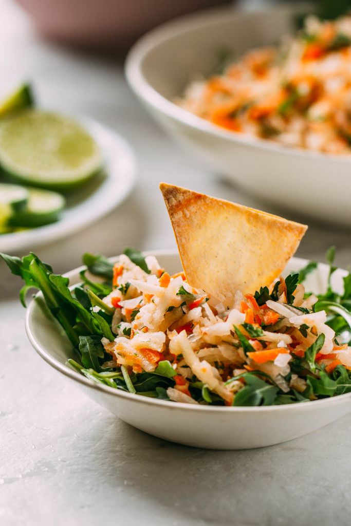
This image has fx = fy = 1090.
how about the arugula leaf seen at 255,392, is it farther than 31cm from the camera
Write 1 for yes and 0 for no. 1
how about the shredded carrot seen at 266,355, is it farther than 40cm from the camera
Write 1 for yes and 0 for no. 1
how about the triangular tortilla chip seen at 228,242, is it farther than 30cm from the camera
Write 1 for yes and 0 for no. 1
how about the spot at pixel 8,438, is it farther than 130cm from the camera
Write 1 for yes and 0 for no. 0
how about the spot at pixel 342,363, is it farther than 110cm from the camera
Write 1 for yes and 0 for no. 0
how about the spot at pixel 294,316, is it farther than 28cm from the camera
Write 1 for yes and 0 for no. 1
